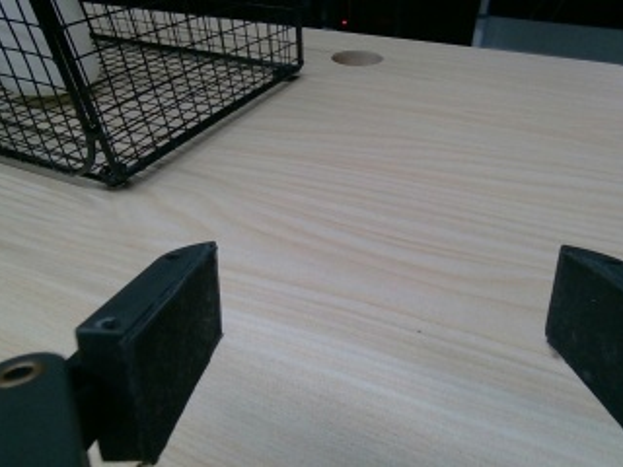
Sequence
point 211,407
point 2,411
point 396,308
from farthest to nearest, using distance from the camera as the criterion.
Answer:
point 396,308
point 211,407
point 2,411

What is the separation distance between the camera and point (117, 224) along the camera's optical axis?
0.711 ft

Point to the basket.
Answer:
(108, 88)

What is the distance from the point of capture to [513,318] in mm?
160

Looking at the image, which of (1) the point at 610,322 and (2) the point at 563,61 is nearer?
(1) the point at 610,322

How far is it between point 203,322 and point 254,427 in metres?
0.067

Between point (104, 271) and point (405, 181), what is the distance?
0.158m

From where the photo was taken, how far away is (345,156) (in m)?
0.262

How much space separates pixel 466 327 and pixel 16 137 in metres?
0.307

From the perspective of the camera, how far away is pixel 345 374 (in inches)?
5.73

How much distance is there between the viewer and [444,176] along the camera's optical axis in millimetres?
241

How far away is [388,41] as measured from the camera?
1.457ft

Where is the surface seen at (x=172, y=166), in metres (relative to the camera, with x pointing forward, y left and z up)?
(0.260, 0.083, 0.040)

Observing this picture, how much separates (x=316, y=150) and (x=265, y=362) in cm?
15.4

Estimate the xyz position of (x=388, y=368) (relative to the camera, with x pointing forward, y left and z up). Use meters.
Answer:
(0.146, -0.027, -0.047)

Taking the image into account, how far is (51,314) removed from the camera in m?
0.173

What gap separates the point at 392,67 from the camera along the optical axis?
0.383 m

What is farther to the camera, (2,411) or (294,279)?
(294,279)
